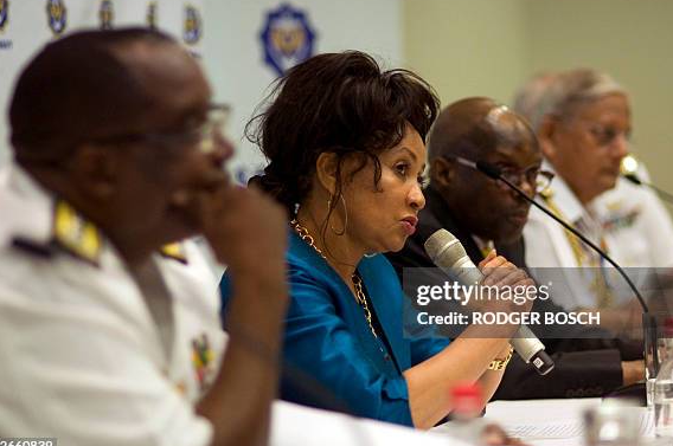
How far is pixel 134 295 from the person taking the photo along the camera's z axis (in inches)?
94.3

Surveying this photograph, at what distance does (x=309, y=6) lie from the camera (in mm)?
8902

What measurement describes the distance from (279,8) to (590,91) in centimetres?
125

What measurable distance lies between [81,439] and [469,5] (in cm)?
892

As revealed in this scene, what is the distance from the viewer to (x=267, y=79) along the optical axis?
27.8 ft

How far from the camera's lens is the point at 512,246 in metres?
6.37

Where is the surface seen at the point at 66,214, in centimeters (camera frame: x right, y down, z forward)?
(-28, -1, 239)

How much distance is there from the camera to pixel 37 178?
243 cm

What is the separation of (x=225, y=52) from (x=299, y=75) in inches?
155

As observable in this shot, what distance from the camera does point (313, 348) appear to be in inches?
156

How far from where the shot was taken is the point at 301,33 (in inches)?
346

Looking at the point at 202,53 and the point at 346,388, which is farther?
the point at 202,53

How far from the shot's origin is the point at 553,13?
39.9 feet

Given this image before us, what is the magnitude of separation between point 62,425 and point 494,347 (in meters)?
2.24

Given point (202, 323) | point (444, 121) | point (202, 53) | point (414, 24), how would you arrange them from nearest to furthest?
point (202, 323)
point (444, 121)
point (202, 53)
point (414, 24)

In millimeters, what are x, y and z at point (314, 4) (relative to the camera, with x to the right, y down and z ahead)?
(-86, -859, 8940)

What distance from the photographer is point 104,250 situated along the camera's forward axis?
2.41 m

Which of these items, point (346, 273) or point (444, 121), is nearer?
point (346, 273)

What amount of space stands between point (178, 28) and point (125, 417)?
5.23 m

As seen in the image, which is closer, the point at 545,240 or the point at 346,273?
the point at 346,273

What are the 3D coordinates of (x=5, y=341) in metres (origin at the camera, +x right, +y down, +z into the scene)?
(-0.32, 0.12, 2.22)

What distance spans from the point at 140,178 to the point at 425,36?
8.18 m

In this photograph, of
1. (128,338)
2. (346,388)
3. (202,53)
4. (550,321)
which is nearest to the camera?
(128,338)
